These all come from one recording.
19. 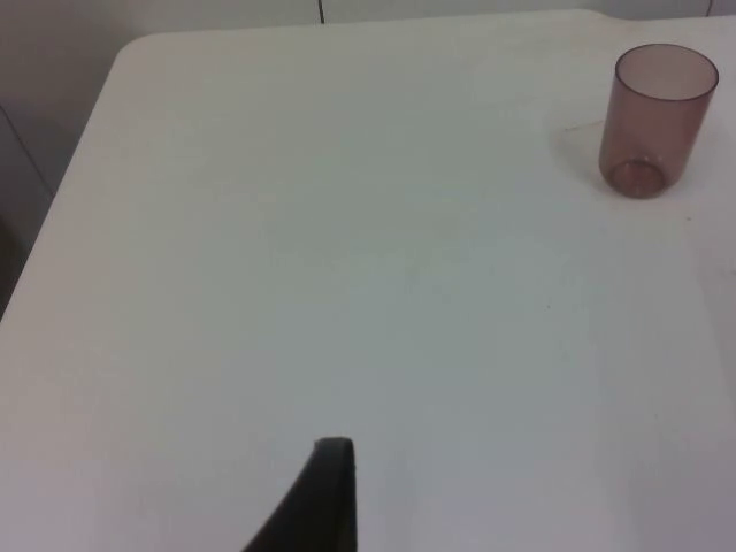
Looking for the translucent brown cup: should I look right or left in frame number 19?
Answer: right
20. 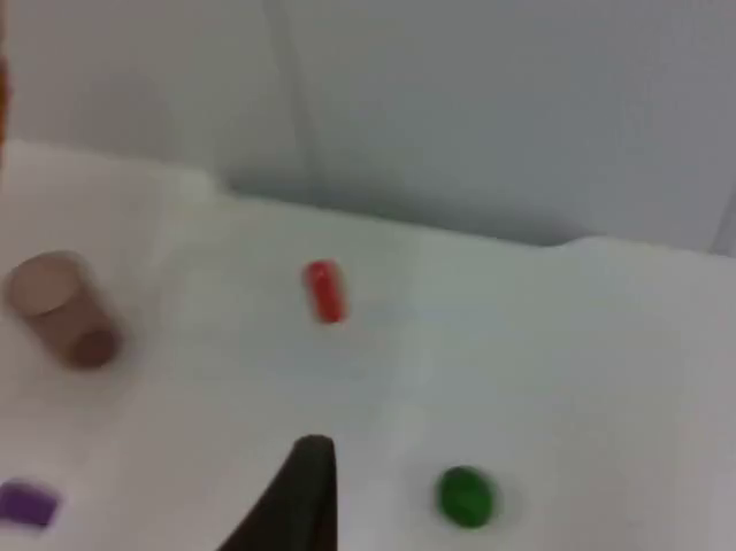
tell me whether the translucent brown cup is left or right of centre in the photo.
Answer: left
